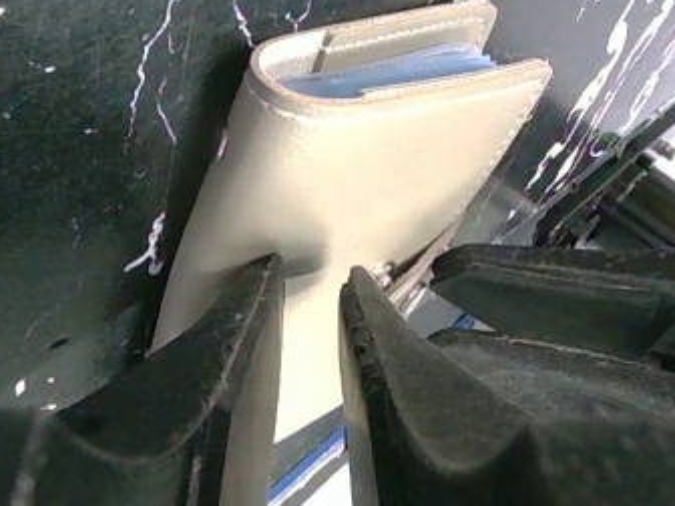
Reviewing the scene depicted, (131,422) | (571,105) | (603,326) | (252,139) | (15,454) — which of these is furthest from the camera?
(571,105)

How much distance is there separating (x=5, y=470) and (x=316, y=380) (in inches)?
6.23

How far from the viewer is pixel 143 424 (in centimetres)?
7.4

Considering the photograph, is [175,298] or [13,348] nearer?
[13,348]

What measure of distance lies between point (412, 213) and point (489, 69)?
0.111 ft

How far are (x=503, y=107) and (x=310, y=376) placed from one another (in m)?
0.078

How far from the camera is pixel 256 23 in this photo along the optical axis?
115 mm

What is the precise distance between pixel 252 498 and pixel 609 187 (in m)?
0.391

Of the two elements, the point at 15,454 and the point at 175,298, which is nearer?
the point at 15,454

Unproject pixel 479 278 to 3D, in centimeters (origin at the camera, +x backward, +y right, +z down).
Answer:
(-18.1, 3.2, 0.5)

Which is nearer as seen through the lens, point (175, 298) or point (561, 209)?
point (175, 298)

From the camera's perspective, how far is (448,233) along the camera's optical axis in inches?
7.19

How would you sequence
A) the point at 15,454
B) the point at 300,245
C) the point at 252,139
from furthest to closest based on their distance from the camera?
the point at 300,245 → the point at 252,139 → the point at 15,454

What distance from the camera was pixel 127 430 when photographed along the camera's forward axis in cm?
7.2

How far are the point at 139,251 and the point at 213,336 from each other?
3.5 cm

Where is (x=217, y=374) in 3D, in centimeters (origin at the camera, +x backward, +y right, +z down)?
(-9.1, -1.4, 1.4)

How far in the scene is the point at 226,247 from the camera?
5.24 inches

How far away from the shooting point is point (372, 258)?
16.6cm

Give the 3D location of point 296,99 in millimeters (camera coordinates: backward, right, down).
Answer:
(-111, -6, -22)

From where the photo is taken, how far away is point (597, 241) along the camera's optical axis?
484 millimetres

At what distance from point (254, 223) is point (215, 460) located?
6.0cm

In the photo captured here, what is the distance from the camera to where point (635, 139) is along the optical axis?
0.467 metres

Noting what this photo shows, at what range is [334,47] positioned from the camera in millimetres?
128
